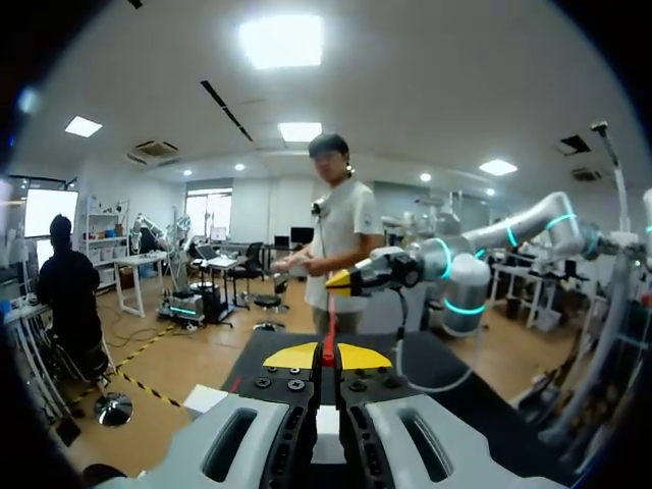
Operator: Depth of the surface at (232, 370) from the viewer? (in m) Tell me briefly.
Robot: 0.48 meters, roughly.
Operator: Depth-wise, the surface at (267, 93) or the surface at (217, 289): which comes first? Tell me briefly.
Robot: The surface at (267, 93), it seems.
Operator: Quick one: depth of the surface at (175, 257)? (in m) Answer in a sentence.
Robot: The depth is 2.21 meters.
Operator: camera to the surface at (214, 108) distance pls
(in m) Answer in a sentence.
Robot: It's about 1.88 meters away.
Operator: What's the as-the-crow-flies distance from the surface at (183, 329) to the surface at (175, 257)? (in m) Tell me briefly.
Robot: Around 0.91 meters, point to point.
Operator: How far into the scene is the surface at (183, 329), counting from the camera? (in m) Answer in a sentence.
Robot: I'd say 1.93 meters.
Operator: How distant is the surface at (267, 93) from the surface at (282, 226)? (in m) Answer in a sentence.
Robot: They're about 3.37 meters apart.
